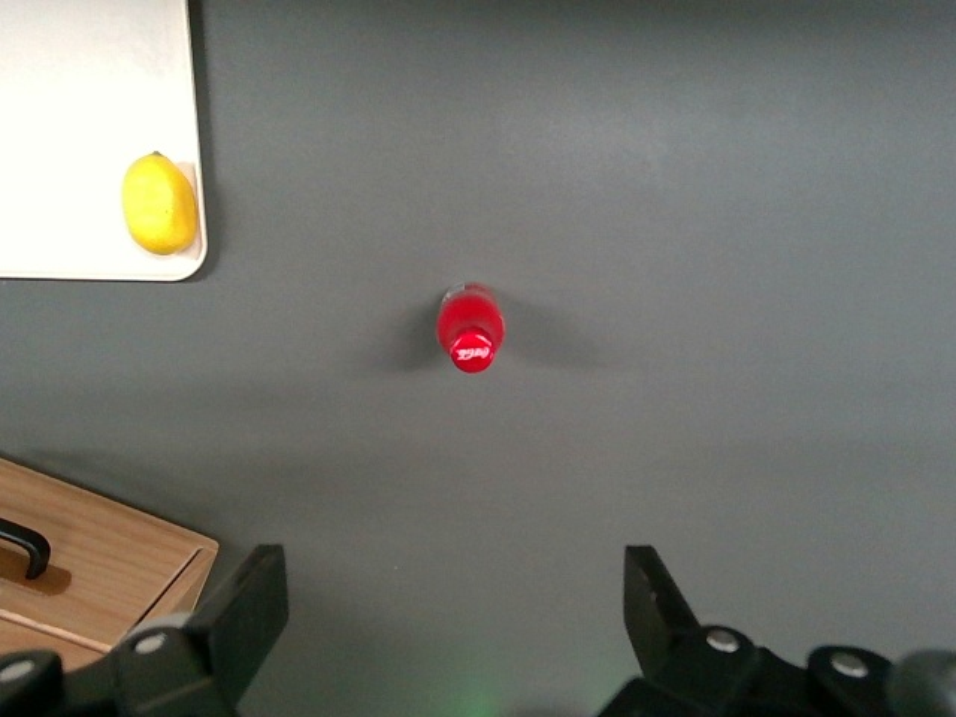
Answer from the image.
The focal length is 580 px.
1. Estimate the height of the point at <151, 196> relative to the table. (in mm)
47
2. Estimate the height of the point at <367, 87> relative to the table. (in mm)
0
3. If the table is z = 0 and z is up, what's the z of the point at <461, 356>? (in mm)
190
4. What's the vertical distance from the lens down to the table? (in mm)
549
